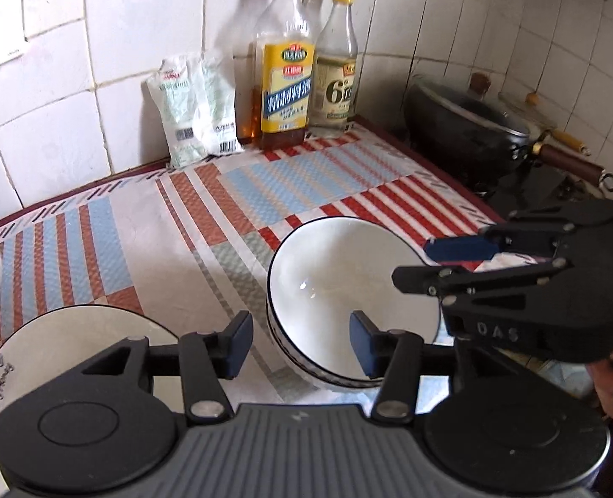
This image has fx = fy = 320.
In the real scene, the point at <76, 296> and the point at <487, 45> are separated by 109 cm, point to point.
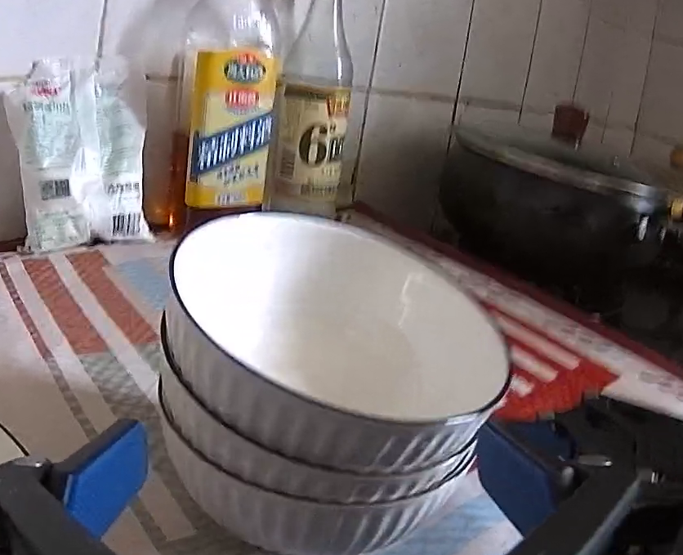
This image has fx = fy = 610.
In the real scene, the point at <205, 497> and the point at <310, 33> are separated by 45 cm, point to point.
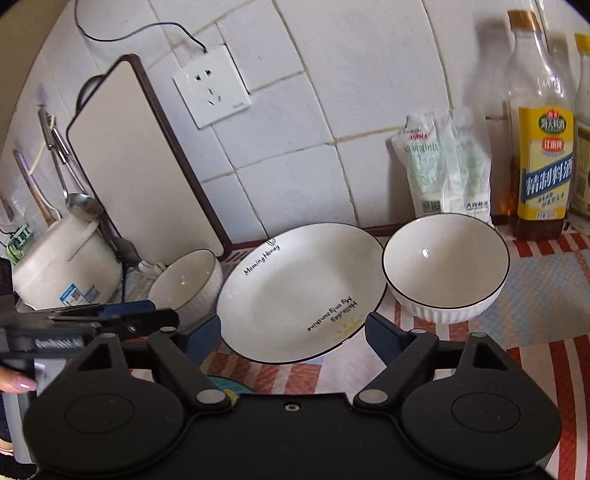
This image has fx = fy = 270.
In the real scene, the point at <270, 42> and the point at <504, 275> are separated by 33 cm, point to point.
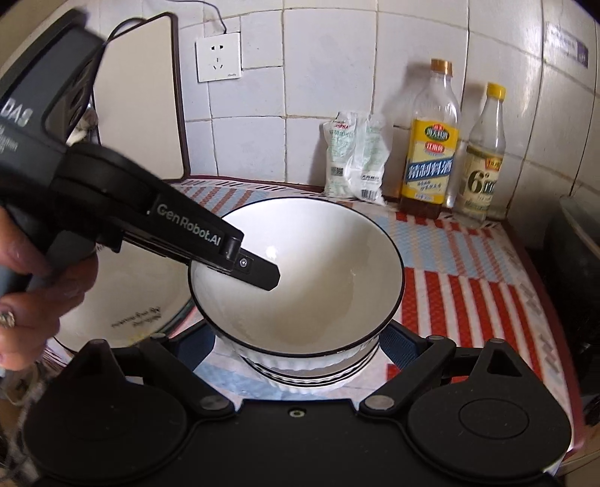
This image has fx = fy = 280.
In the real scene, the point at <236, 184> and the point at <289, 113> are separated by 17 cm, point to point.
